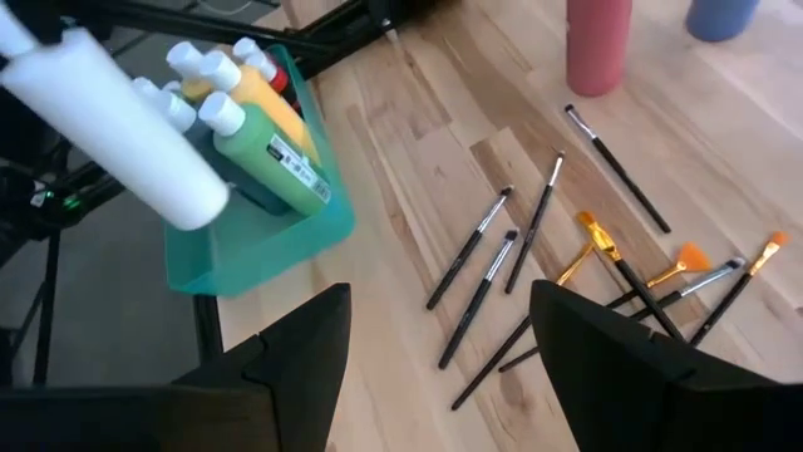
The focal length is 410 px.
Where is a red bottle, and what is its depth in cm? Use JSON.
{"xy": [597, 18], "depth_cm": 31.2}
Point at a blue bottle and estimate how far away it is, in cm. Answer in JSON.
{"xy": [718, 19], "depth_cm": 35.1}
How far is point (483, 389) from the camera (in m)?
0.319
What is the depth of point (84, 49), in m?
0.218
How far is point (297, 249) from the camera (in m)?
0.403
